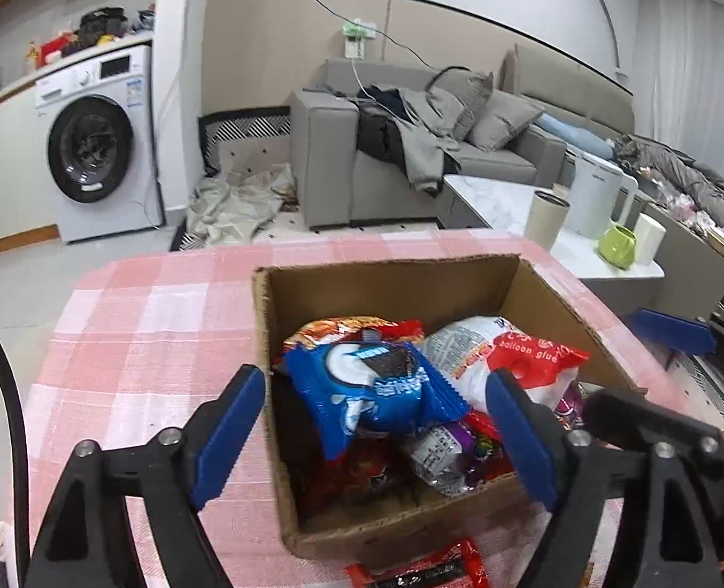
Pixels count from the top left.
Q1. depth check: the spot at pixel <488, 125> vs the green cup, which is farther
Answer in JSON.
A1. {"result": "spot at pixel <488, 125>"}

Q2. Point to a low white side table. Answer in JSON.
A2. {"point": [512, 208]}

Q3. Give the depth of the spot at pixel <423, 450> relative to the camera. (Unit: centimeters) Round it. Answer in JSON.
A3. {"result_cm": 17}

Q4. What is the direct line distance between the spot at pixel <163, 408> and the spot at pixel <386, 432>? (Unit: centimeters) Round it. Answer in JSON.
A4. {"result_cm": 22}

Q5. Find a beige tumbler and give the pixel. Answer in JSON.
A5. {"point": [544, 218]}

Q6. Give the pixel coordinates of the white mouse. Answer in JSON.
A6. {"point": null}

